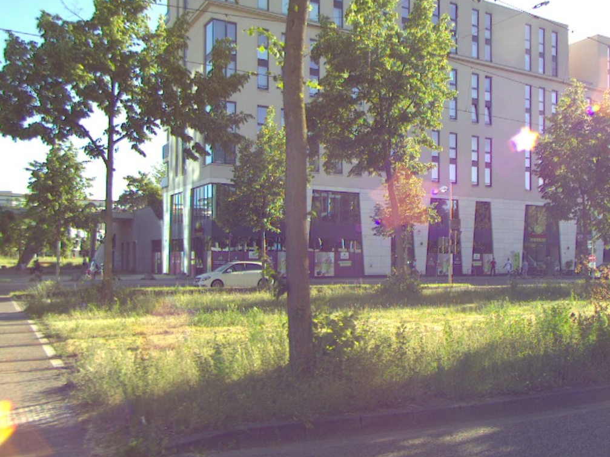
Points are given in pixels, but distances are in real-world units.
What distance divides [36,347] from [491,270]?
52066 mm

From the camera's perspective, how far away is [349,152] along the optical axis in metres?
20.8

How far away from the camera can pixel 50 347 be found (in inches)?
330

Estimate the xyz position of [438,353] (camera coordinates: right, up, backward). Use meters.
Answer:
(1.46, -1.31, -6.46)

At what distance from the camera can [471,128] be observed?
56.4 m

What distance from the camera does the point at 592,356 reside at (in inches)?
271

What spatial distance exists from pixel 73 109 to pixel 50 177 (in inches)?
384

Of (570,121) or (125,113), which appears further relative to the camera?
(570,121)

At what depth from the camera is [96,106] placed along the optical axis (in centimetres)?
1809

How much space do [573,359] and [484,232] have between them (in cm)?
5250

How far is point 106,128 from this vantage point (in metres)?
15.9

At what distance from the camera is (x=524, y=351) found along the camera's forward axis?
6.87 m

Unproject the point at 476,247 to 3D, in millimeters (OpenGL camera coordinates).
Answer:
(16285, -1795, -56395)

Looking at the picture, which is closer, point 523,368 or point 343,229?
point 523,368

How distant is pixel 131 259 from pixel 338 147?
49450mm

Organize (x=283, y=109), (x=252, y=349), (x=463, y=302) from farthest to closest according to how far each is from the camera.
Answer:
(x=463, y=302), (x=252, y=349), (x=283, y=109)

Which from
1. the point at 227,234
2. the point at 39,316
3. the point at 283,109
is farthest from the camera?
the point at 227,234

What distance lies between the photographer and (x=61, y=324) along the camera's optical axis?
10.3 meters

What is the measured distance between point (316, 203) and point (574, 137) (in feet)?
71.5

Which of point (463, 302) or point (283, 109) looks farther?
point (463, 302)

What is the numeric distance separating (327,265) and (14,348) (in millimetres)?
40508

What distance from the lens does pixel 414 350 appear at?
6623 millimetres

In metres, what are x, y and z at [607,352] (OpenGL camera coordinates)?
(3.45, -1.36, -6.69)
